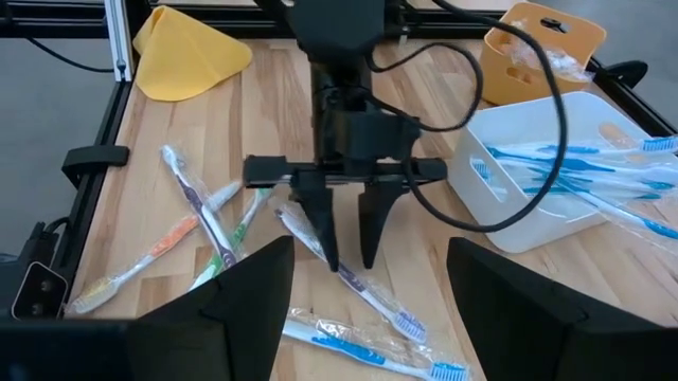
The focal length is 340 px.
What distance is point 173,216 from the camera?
0.343 metres

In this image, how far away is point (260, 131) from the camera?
16.91 inches

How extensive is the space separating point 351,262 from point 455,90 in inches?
13.47

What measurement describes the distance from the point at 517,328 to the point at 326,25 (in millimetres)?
211

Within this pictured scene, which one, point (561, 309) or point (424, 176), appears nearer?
point (561, 309)

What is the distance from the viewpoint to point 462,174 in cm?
37.5

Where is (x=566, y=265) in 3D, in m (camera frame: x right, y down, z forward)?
(0.235, 0.075, 0.353)

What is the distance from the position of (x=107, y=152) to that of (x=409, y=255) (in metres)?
0.340

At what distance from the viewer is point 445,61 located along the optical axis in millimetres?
576

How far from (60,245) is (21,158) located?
157.3 cm

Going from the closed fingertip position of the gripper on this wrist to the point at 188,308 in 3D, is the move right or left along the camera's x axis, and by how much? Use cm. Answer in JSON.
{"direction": "left", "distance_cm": 3.8}

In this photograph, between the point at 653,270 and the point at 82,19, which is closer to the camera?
the point at 653,270

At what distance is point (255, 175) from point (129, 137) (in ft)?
0.775

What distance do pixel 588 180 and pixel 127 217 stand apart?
45.8 cm

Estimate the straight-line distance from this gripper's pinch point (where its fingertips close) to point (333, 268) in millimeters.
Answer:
196

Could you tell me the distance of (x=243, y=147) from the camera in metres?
0.410

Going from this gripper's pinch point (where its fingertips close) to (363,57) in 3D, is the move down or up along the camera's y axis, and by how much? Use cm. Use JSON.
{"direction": "up", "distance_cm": 11.7}

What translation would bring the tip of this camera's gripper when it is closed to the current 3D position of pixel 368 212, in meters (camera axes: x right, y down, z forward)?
(0.016, 0.000, 0.207)

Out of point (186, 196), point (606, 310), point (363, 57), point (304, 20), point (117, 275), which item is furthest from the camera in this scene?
point (186, 196)

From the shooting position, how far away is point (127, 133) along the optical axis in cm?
40.5

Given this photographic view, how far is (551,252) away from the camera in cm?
36.1

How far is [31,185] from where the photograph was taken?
1360 millimetres

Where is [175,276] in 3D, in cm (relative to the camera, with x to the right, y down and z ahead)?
(-14.5, 7.5, 30.4)

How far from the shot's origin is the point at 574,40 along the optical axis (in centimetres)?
54.6

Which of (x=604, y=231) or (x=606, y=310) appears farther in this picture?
(x=604, y=231)

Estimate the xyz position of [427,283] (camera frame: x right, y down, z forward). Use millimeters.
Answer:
(84, 86, 325)

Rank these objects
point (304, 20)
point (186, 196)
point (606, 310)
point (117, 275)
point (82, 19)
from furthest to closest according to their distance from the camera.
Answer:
1. point (82, 19)
2. point (186, 196)
3. point (117, 275)
4. point (304, 20)
5. point (606, 310)
